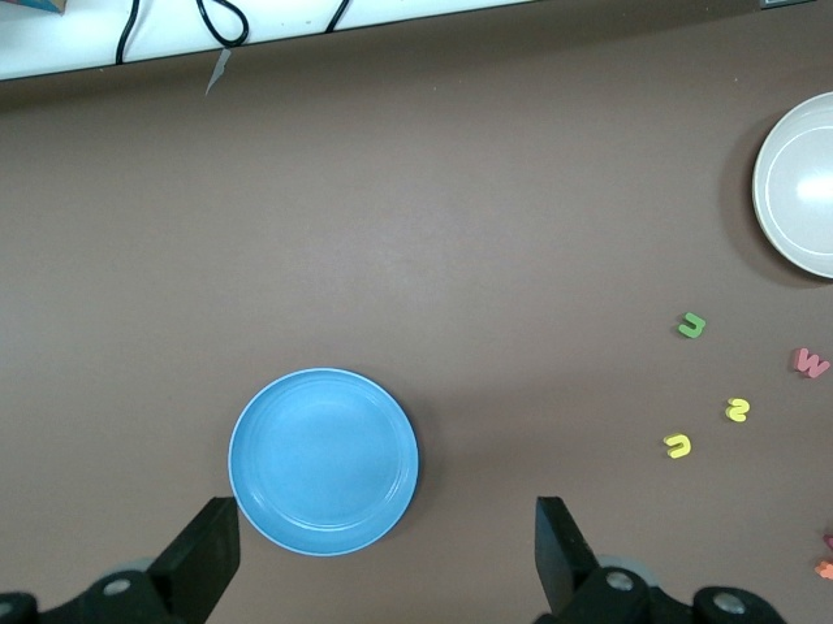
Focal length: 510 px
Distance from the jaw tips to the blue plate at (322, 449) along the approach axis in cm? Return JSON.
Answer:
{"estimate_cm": 36.9}
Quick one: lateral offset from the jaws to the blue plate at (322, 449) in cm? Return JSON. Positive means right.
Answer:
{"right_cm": -9.6}
